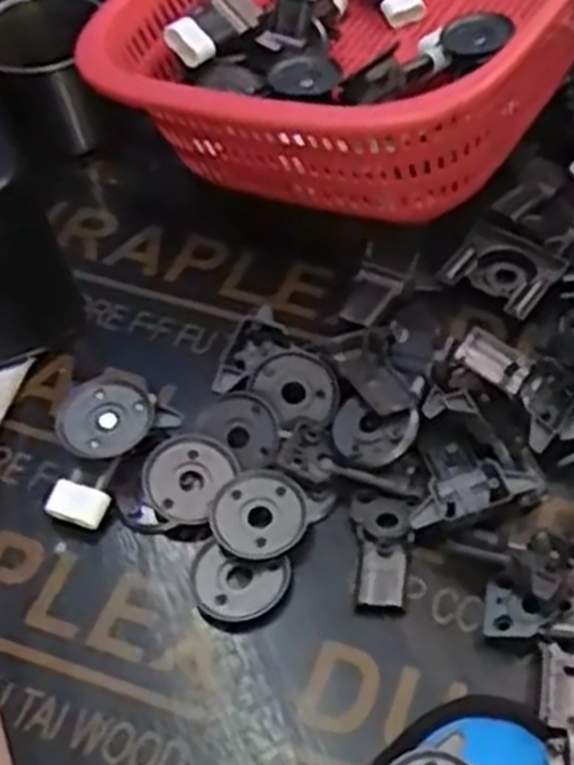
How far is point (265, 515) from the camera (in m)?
0.435
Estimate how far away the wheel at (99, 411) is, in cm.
45.5
